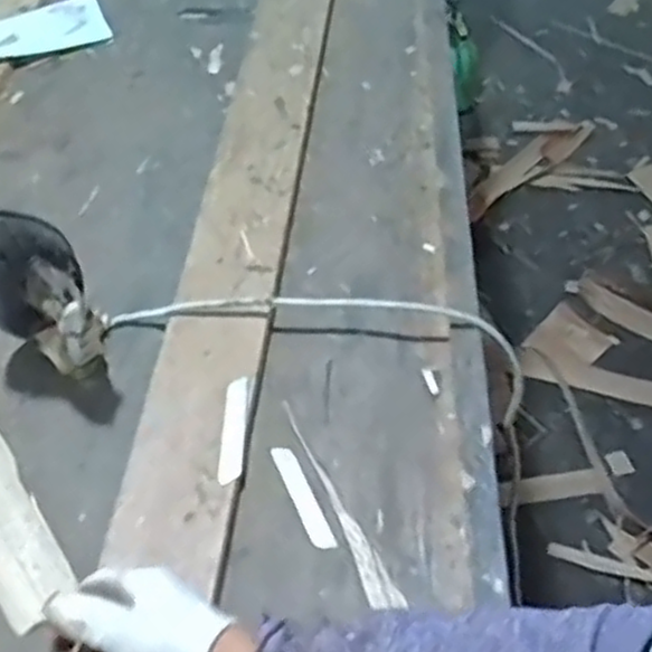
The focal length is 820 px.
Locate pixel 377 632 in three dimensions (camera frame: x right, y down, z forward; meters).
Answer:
(0.028, 0.167, 0.462)

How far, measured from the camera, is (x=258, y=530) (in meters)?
0.73

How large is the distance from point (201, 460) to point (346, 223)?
327 millimetres

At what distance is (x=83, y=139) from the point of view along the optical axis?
3.535 ft

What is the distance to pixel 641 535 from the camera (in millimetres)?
1547

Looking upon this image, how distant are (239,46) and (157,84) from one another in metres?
0.13

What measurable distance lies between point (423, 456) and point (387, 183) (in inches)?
14.30

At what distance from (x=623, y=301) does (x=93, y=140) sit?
4.175 ft

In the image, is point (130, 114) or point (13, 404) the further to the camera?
point (130, 114)

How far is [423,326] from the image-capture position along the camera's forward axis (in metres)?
0.82

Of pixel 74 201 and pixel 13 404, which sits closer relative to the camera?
pixel 13 404

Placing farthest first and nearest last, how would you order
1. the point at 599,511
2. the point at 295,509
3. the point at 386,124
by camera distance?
the point at 599,511
the point at 386,124
the point at 295,509

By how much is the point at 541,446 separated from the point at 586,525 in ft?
0.56

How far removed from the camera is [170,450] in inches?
30.09

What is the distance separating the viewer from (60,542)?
73.6cm

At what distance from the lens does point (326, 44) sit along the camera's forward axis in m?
1.13

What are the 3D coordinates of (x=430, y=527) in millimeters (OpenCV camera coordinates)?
(89, 171, 715)

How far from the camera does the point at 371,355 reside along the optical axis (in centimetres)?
82.6

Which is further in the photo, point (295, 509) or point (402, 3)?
point (402, 3)

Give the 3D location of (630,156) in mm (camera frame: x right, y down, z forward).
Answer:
(814, -455, 2187)

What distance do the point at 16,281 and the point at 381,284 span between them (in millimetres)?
364

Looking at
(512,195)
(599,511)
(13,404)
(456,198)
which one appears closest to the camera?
(13,404)

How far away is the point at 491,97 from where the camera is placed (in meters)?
2.42
